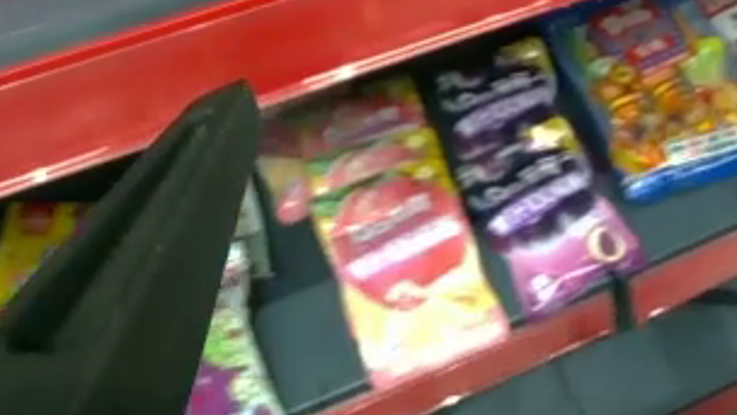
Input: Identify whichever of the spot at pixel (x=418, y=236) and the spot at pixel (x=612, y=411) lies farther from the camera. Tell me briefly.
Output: The spot at pixel (x=612, y=411).
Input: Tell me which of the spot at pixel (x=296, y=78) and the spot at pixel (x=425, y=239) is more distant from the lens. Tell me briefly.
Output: The spot at pixel (x=425, y=239) lies farther out.
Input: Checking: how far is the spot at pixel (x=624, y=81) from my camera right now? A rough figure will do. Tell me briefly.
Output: Close to 27 in.
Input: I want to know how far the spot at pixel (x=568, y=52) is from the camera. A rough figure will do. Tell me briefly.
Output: Somewhere near 28 in.
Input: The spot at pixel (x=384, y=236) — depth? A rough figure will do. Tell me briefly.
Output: Roughly 25 in from the viewpoint.
